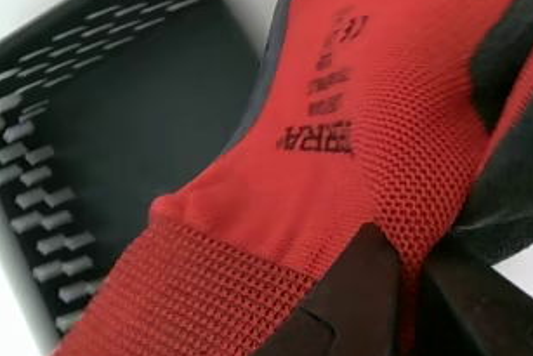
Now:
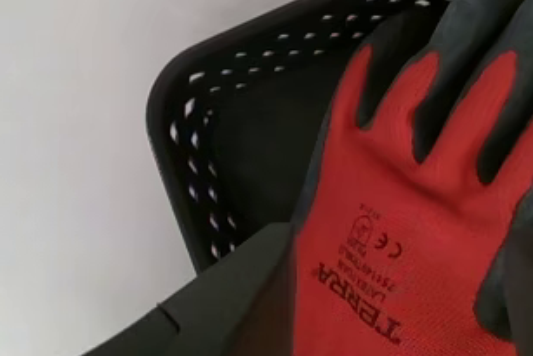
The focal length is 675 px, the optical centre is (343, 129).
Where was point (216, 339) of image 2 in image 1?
on the gripper
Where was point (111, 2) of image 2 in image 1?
out of view
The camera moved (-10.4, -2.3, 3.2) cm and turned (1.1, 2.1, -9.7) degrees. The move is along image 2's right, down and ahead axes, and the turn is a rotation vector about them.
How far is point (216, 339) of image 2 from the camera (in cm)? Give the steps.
Same point in image 1: it moves with the camera, so can't triangulate
Depth by eye: about 6.6 cm
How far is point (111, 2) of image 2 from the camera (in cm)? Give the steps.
Same point in image 1: out of view, so can't triangulate
Depth by eye: about 31.6 cm
